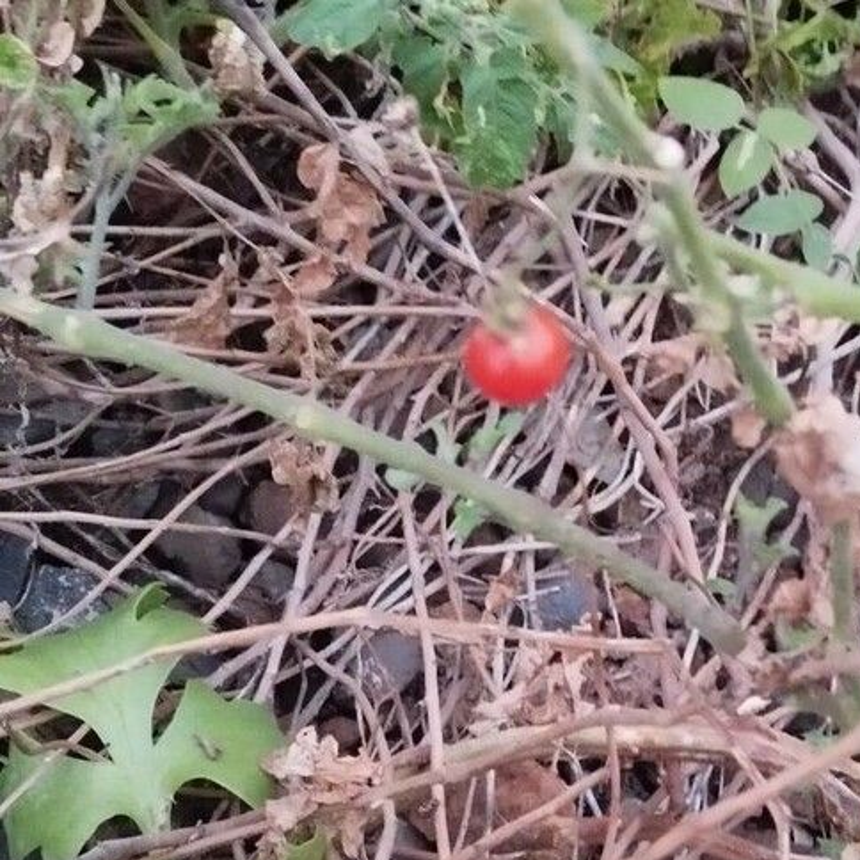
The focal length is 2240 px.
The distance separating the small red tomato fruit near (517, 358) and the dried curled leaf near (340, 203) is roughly 140 mm.
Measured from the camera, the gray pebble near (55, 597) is 473 mm away.
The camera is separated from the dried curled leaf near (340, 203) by 453 mm.
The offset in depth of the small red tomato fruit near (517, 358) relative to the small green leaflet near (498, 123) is -113 mm.
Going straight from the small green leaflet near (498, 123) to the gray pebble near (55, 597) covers 138 mm.
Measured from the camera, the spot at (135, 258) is 482 mm away.
